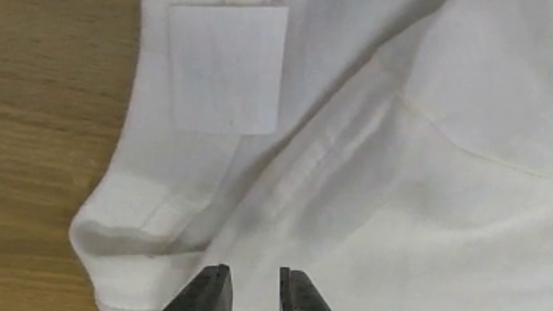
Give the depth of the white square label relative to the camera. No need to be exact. 0.14 meters
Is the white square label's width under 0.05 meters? yes
